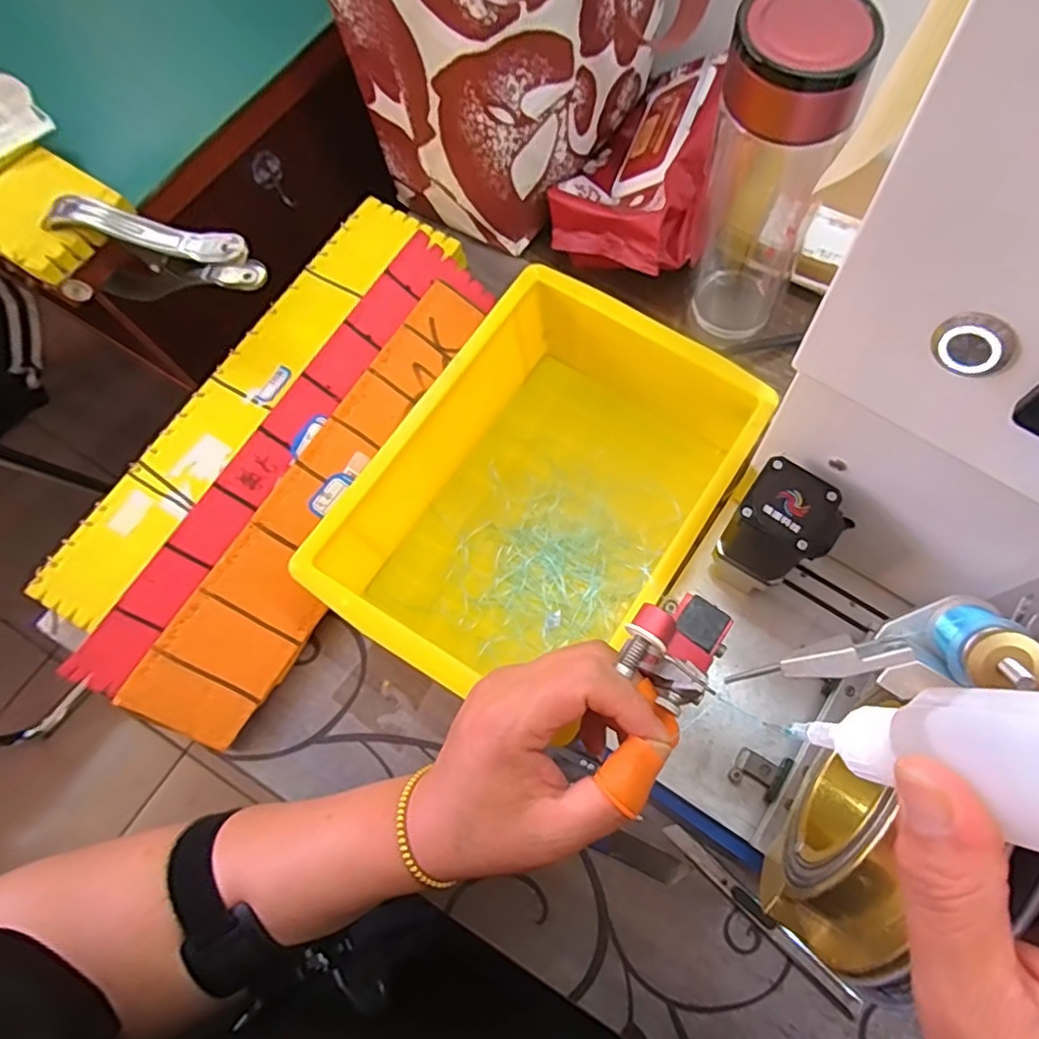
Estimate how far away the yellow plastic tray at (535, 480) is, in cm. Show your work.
Edges: (670, 329), (408, 665)
Real size across the view ≈ 27.2 cm
Size in pixels = sqrt((670 - 408)^2 + (665 - 329)^2) = 426 px
Focal length ≈ 620 px
Distance = focal length * real size / size in pixels = 620 * 27.2 / 426 = 39.6 cm
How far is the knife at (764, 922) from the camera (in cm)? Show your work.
Edges: (668, 825), (860, 1014)
Real size across the view ≈ 15.5 cm
Size in pixels = sqrt((860 - 668)^2 + (1014 - 825)^2) = 269 px
Distance = focal length * real size / size in pixels = 620 * 15.5 / 269 = 35.7 cm
